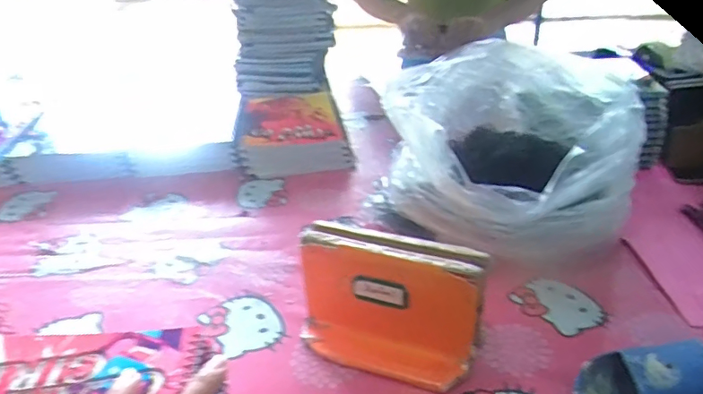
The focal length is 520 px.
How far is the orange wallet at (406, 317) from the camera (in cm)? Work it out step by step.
Endpoints: (304, 287), (480, 321)
True size ≈ 15.7 cm
Size in pixels = √((480 - 304)² + (321 - 287)²) = 179 px
Distance = focal length · true size / size in pixels = 520 · 15.7 / 179 = 45.6 cm
